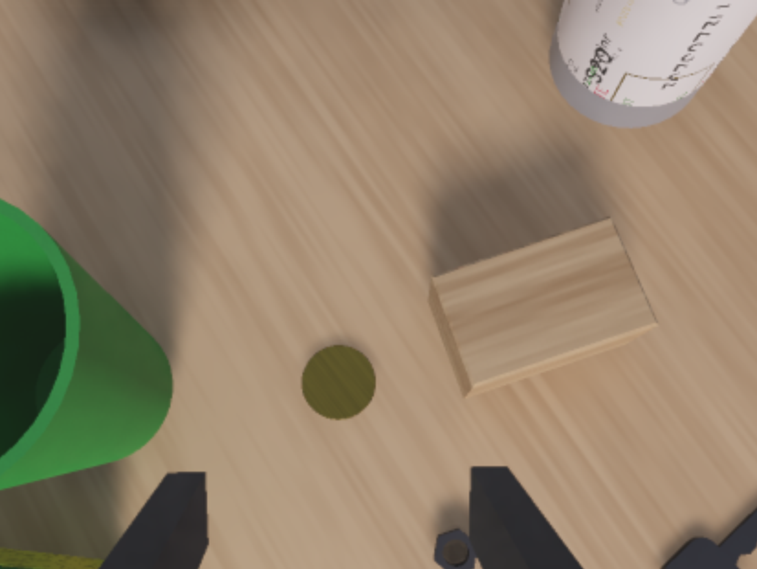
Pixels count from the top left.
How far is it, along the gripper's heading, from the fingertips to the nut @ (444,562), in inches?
3.4 inches
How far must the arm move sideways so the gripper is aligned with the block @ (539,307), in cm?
right 6.0 centimeters
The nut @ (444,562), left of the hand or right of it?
right
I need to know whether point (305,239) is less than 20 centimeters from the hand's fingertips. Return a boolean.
true
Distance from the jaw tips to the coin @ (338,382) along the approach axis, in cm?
11.4 centimeters
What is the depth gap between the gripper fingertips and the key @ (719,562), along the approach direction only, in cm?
8.2 centimeters
